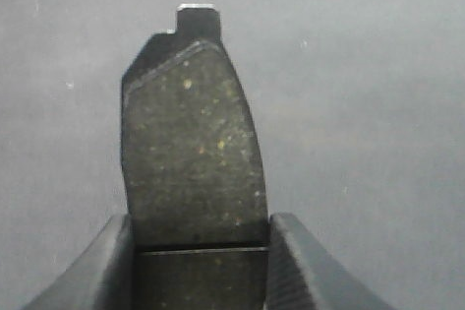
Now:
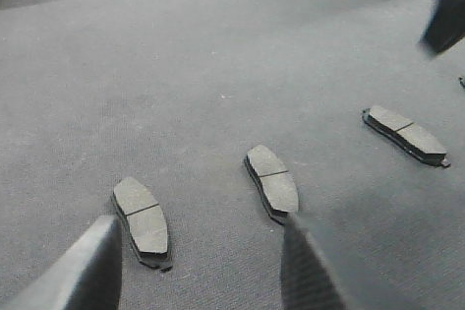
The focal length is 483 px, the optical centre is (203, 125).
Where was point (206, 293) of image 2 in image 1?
hidden
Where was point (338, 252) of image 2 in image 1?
on the gripper
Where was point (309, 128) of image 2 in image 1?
[396, 88]
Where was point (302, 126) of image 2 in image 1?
[389, 84]
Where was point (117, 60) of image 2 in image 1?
out of view
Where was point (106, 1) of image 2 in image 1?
out of view
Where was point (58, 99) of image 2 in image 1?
[135, 26]
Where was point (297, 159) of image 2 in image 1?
[380, 119]
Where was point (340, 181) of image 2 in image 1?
[426, 148]
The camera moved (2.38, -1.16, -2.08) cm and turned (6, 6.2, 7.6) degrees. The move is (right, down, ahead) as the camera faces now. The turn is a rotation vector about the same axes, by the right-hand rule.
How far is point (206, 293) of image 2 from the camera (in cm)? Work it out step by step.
Match in image 1: hidden, so can't triangulate
Depth by eye ≈ 39.0 cm
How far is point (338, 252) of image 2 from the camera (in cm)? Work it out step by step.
Match in image 1: it moves with the camera, so can't triangulate
Depth by eye ≈ 10.2 cm
